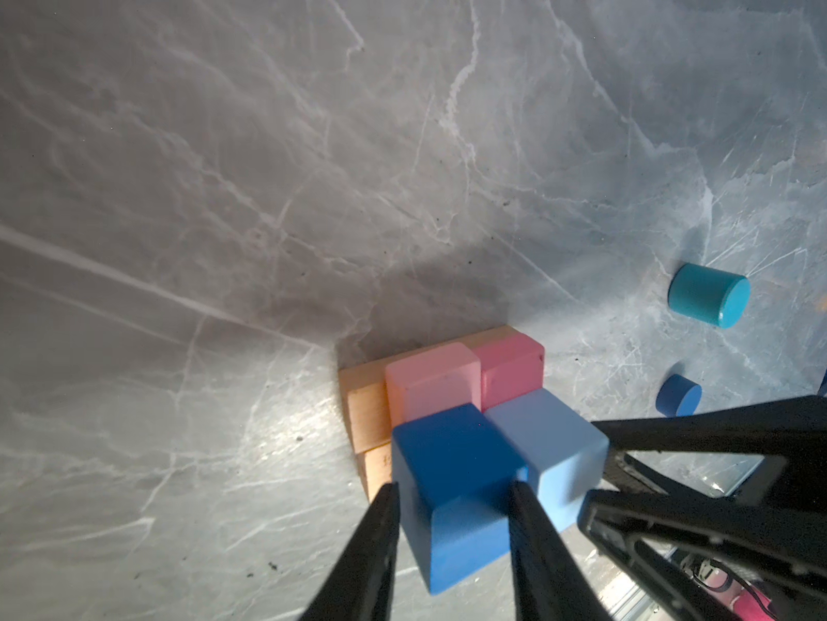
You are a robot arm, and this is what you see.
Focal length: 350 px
**Question:** how far the teal cylinder at [709, 293] from gripper fingers
**Answer:** 189 mm

**Question:** How far does the camera sit from the dark-blue cube at [448, 456]?
**Answer:** 97 mm

